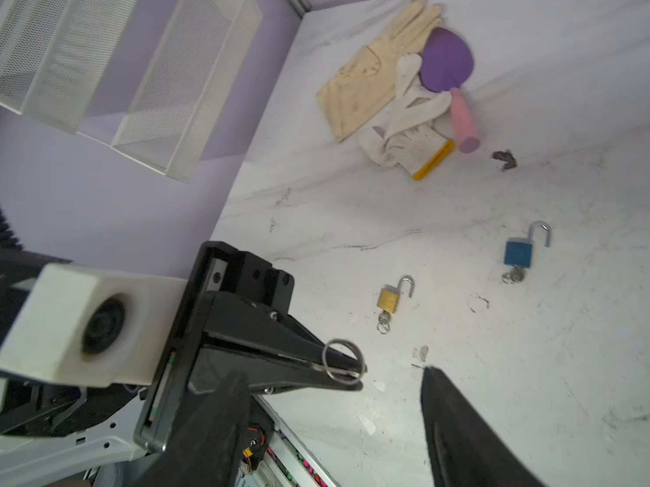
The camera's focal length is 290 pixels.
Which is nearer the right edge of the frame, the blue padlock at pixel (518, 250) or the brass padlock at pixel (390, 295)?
The blue padlock
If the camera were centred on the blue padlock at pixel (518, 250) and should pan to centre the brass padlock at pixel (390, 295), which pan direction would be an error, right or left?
Right
